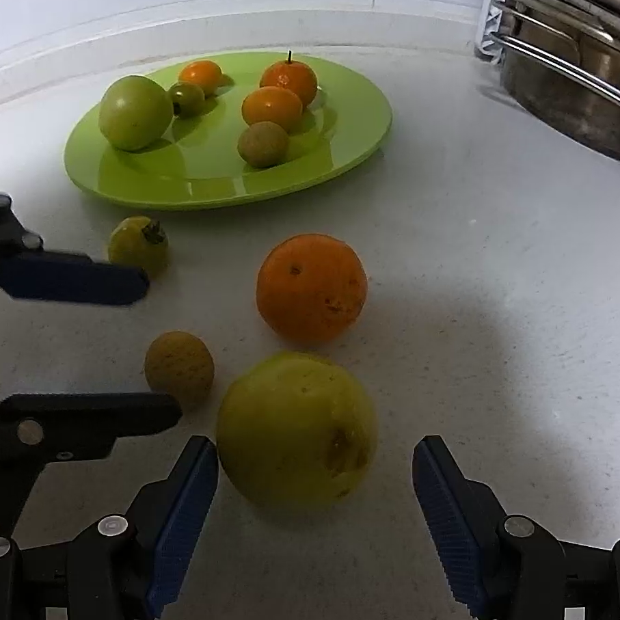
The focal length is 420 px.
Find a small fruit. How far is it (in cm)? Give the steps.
Location: (310, 284)
Opposite edges: (268, 323), (354, 252)
Apparent size = √((354 - 268)² + (323 - 252)²) = 112 px
Actual size ≈ 4.0 cm
Depth = focal length × actual size / apparent size = 420 × 4.0 / 112 = 15.0 cm
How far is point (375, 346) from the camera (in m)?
0.170
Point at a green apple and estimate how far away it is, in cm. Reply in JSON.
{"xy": [136, 108], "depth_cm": 21.2}
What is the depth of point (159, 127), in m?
0.228
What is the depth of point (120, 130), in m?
0.217
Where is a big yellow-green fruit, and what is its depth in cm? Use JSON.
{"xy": [295, 420], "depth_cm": 10.4}
